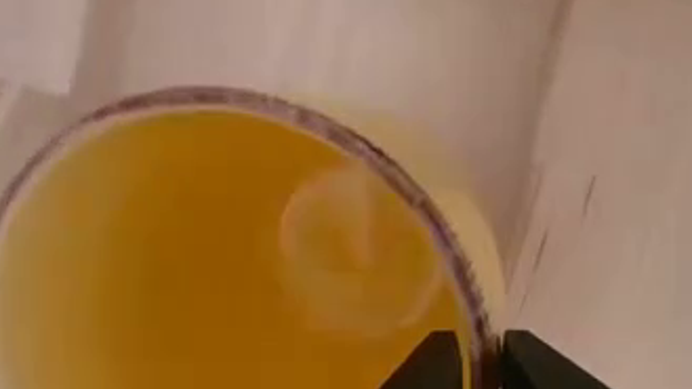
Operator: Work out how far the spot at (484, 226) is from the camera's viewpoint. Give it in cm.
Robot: 20.4 centimetres or so.
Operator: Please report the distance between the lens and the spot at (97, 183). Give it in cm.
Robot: Its depth is about 13.0 centimetres.
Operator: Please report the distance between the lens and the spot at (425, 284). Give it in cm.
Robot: I'd estimate 17.8 centimetres.
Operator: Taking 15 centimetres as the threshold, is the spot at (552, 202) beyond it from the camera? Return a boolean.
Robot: True
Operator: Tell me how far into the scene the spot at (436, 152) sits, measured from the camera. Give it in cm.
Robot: Somewhere near 20.4 centimetres.
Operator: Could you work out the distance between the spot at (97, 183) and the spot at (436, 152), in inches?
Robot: roughly 4.1 inches
